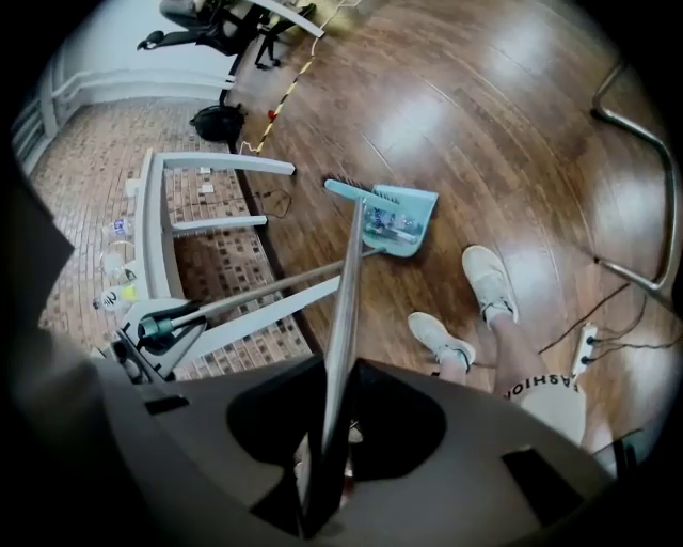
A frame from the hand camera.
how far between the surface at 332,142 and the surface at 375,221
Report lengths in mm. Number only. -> 462
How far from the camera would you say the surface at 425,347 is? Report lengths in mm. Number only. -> 624
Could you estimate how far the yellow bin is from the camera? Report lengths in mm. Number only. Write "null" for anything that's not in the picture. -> null
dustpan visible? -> yes
